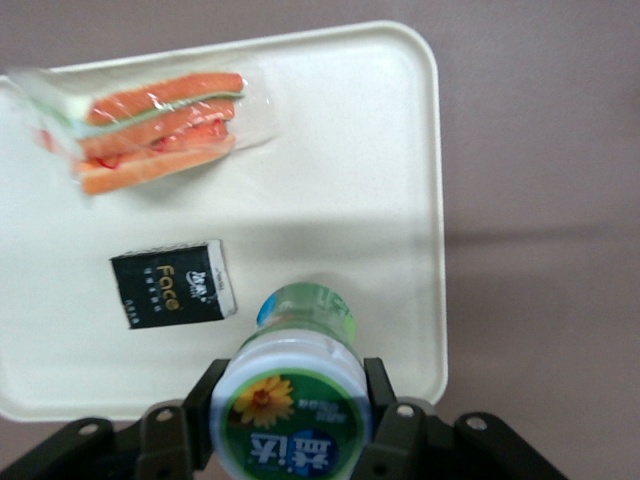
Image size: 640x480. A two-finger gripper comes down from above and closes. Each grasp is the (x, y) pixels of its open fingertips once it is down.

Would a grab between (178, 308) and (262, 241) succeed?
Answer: No

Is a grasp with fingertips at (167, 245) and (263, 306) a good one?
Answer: No

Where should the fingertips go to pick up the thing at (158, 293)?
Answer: [[169, 230], [190, 327]]

